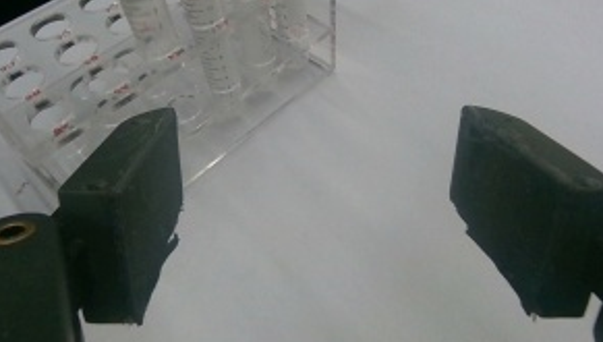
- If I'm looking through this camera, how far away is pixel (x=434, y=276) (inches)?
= 7.3
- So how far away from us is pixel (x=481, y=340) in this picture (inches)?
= 6.7
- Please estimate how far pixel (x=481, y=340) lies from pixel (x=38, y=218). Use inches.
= 6.2
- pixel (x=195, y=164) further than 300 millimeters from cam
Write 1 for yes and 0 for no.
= 0
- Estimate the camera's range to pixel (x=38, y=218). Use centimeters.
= 7.0
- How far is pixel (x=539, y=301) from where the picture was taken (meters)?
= 0.079
